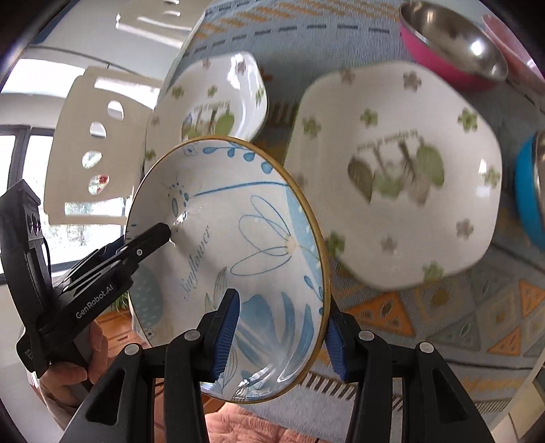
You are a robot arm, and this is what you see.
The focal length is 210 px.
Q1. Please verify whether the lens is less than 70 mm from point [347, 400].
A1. nope

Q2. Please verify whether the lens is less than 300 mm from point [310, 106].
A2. yep

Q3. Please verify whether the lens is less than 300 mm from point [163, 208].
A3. yep

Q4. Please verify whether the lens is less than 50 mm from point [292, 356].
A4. nope

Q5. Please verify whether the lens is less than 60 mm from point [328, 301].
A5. nope

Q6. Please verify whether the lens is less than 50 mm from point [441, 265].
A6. nope

